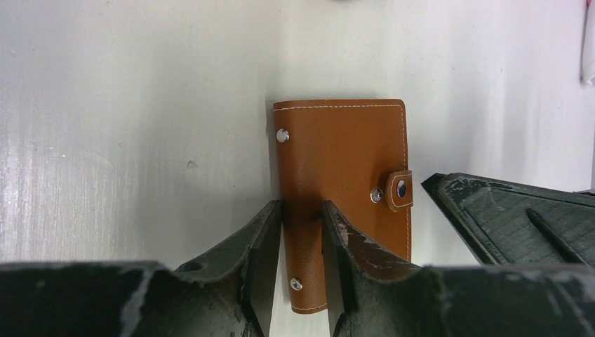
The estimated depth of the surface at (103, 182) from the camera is eleven centimetres.
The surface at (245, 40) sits thirteen centimetres from the camera.
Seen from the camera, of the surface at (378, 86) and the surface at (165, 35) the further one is the surface at (378, 86).
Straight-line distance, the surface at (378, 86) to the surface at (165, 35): twelve centimetres.
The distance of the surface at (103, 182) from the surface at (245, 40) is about eight centimetres.
